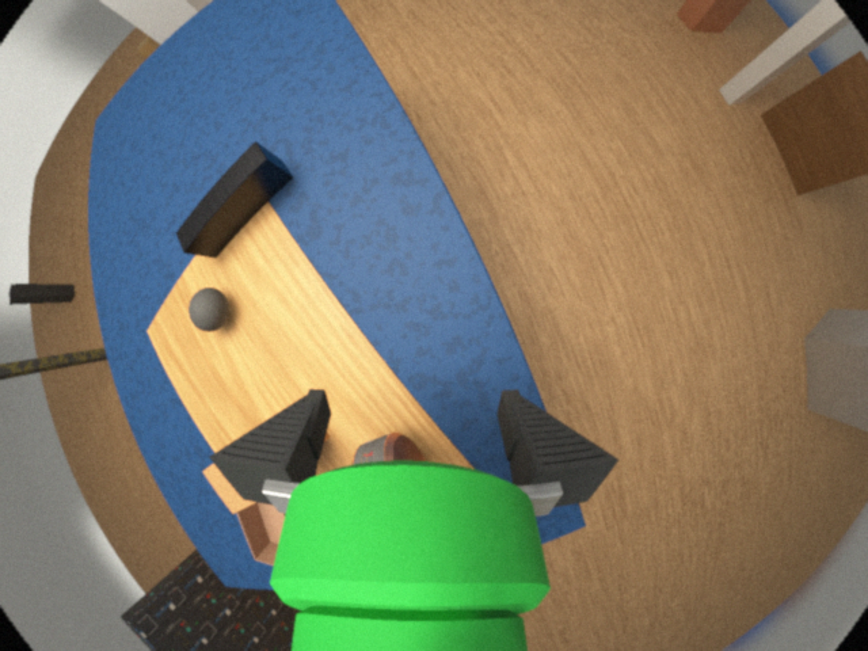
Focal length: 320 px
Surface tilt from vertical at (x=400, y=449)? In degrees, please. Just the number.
0
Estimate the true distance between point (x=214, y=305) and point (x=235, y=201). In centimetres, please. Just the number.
9.5
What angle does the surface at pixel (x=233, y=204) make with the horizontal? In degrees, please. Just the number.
89
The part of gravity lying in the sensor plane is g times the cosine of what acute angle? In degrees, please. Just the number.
83
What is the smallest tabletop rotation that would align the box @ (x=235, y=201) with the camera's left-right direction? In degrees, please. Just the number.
37
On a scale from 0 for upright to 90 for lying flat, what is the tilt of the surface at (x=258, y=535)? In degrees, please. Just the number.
0
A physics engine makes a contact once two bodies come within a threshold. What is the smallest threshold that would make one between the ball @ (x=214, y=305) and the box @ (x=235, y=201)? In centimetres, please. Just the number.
3.3
